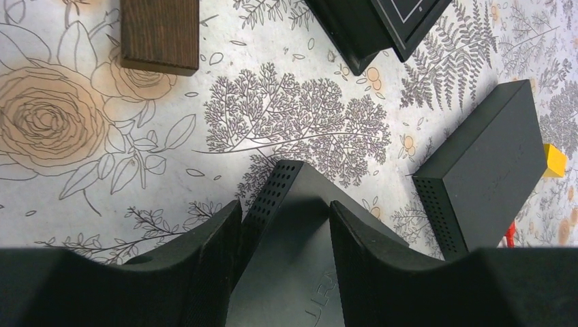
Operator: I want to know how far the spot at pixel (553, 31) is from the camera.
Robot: The z-distance from the camera to the spot at pixel (553, 31) is 34.9 cm.
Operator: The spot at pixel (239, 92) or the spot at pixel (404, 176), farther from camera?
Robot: For the spot at pixel (239, 92) versus the spot at pixel (404, 176), the deeper object is the spot at pixel (404, 176).
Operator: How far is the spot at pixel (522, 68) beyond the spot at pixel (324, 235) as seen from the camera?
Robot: Along the optical axis, the spot at pixel (522, 68) is offset behind the spot at pixel (324, 235) by 16.5 cm.
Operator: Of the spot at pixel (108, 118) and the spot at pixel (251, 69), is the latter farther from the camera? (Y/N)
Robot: Y
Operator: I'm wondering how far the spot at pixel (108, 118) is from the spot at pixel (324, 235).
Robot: The spot at pixel (324, 235) and the spot at pixel (108, 118) sit about 11.2 cm from each other.
